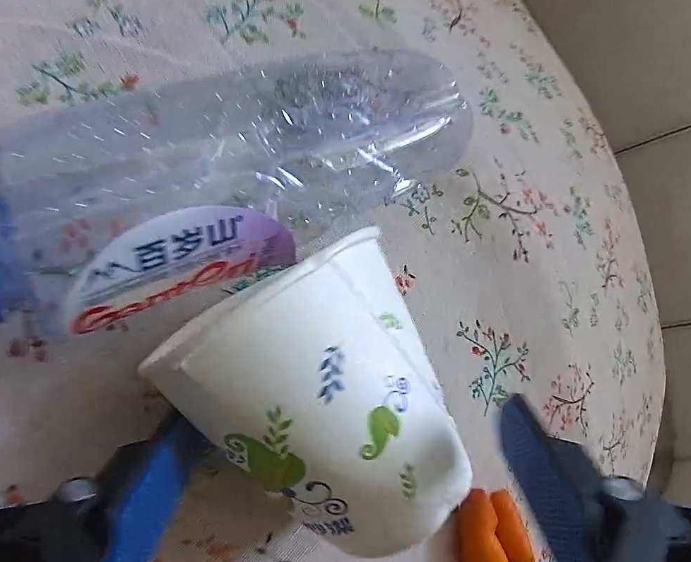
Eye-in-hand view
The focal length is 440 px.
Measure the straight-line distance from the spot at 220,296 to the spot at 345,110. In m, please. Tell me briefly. 0.069 m
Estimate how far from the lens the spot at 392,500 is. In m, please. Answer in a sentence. That's 0.098 m.
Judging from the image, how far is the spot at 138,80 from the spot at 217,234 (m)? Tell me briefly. About 0.086 m apart.
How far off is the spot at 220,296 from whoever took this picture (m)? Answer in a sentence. Its depth is about 0.136 m.
